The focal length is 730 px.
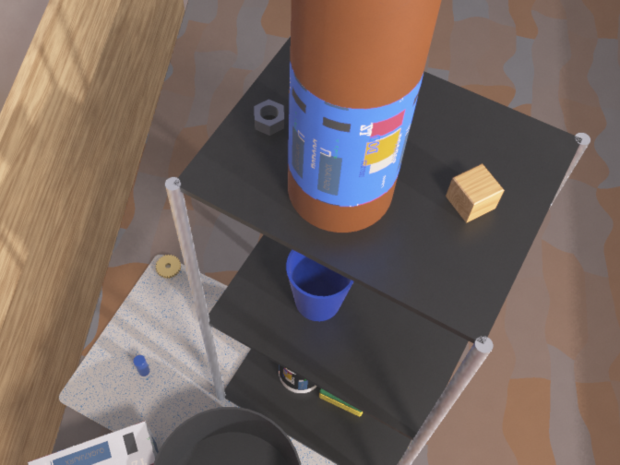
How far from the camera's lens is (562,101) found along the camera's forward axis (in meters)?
1.439

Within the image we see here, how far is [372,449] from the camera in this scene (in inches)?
42.71

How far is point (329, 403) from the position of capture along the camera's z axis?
111.7cm

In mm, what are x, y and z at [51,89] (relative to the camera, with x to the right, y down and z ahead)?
(-491, -270, 1375)

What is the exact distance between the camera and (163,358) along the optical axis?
114.9cm

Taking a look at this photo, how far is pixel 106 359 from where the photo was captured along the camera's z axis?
45.05 inches

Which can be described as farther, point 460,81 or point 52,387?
point 52,387

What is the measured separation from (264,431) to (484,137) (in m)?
0.585

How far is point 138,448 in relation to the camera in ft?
3.248

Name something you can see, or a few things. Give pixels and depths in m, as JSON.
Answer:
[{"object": "cup", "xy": [316, 285], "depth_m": 0.887}, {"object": "nut", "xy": [268, 110], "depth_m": 0.644}, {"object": "cylinder", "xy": [141, 365], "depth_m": 1.093}, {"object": "cube", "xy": [474, 193], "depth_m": 0.582}]

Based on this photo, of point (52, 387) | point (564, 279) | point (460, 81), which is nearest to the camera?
point (564, 279)

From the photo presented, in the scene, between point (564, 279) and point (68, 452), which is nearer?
point (68, 452)

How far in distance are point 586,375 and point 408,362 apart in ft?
1.497

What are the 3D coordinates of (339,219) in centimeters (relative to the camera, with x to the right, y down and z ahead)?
(2.3, -1.0, 57.5)

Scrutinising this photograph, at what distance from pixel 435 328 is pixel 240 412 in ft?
1.021

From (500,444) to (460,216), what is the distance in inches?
24.43

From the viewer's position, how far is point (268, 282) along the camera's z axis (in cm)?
89.1

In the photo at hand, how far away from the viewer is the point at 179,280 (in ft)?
3.994
